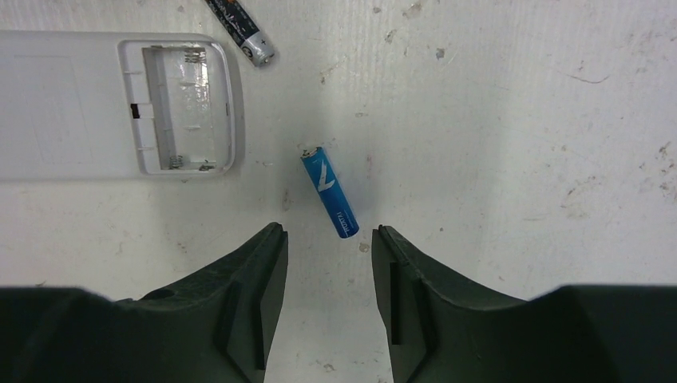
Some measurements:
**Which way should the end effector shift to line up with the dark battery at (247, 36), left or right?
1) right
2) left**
2

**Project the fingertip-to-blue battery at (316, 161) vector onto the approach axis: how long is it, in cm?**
2.1cm

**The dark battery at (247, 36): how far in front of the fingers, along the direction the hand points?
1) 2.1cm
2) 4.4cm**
2

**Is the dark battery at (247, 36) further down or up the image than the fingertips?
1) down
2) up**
2

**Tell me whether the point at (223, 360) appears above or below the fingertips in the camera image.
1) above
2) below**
2

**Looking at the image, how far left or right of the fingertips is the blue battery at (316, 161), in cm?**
left: 0.5cm

